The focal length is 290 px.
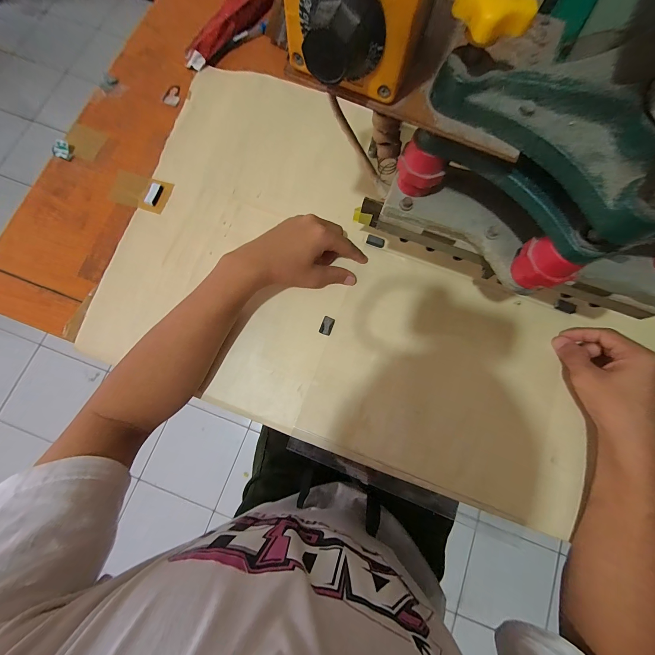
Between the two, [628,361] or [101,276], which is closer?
[628,361]

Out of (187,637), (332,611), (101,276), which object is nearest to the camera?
(187,637)

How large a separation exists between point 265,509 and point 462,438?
25.2 cm

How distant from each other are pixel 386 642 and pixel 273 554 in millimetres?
97

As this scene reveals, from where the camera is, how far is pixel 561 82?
16.0 cm

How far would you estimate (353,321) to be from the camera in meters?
0.369

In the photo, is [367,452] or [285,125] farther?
[285,125]

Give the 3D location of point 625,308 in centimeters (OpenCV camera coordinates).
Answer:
(28.6, -1.8, 27.7)

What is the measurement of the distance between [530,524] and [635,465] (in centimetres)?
12.6

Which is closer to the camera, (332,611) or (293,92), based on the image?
(332,611)

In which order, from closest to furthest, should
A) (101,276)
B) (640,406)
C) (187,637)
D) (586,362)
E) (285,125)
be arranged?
(187,637) < (640,406) < (586,362) < (101,276) < (285,125)

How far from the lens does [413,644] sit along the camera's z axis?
207 mm

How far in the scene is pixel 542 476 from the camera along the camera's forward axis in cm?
34.7

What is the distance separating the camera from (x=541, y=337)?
0.372 m

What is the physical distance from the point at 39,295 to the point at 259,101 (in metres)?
0.418

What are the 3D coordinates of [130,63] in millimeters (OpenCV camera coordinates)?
(-313, -420, 456)

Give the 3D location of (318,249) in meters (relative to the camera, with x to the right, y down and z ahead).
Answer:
(-0.010, -0.088, 0.325)

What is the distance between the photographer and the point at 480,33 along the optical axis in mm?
140

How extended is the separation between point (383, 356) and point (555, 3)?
1.383ft

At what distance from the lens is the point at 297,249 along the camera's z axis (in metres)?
0.316

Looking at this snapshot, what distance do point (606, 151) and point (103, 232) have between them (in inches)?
20.62

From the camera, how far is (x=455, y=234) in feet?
0.854

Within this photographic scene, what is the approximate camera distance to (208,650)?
0.538ft
